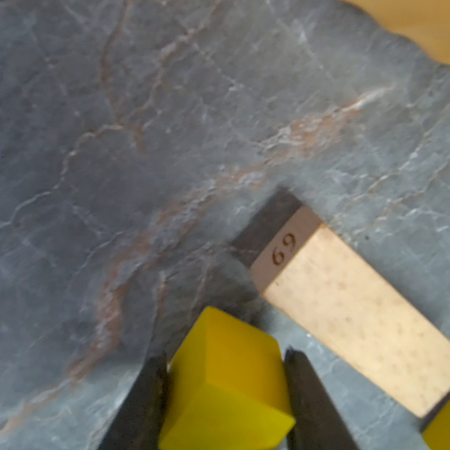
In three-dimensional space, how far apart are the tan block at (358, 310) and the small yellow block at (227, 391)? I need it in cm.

4.4 centimetres

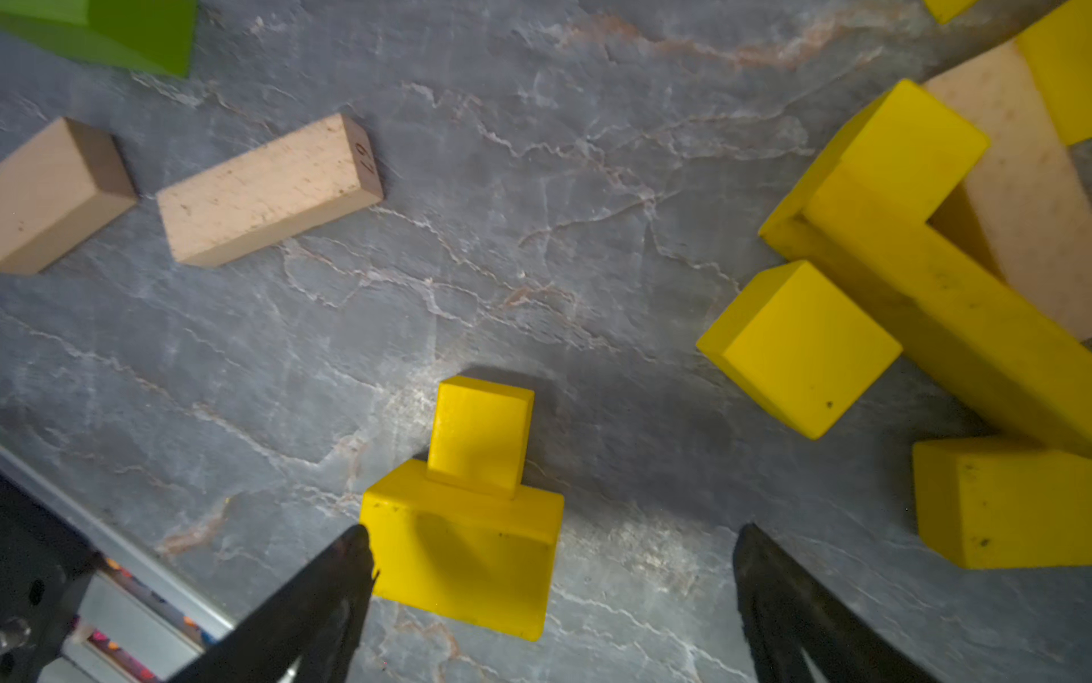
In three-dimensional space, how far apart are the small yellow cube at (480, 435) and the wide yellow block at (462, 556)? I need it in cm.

3.2 centimetres

